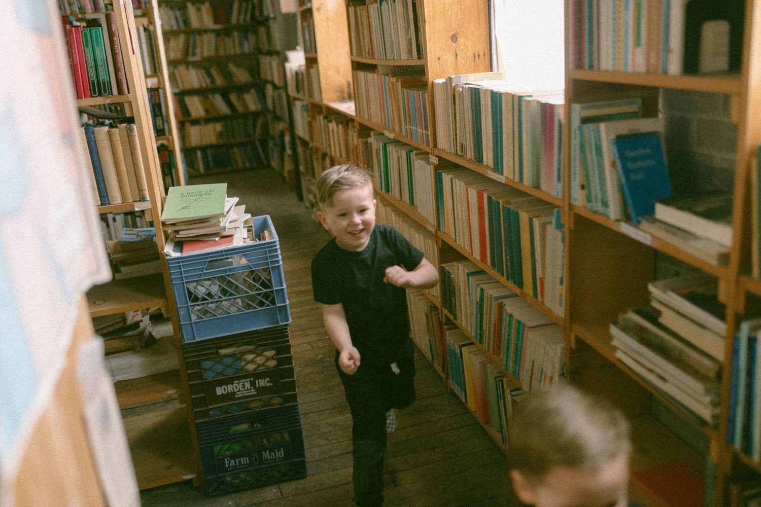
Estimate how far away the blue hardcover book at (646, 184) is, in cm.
151.6
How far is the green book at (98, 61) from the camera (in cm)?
217.6
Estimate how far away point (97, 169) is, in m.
2.219
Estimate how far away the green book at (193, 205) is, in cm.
238.9
